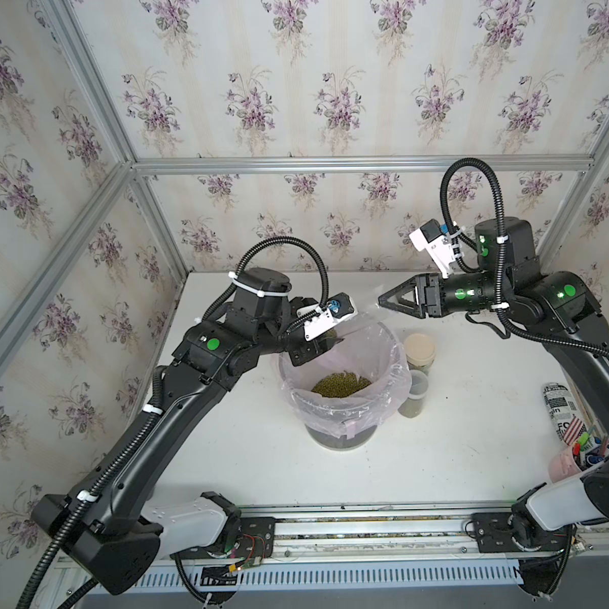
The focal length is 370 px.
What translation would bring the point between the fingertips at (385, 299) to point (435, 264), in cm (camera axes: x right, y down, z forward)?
6.9, -5.0, -6.2
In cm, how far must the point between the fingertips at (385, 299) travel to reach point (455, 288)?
12.2
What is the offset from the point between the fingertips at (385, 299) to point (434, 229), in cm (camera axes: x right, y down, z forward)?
6.8, -10.5, -5.5
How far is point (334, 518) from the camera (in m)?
0.774
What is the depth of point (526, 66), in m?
0.838
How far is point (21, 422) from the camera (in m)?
0.656
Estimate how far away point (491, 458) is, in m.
0.849
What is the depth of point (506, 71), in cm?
84.0
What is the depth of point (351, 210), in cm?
111.2
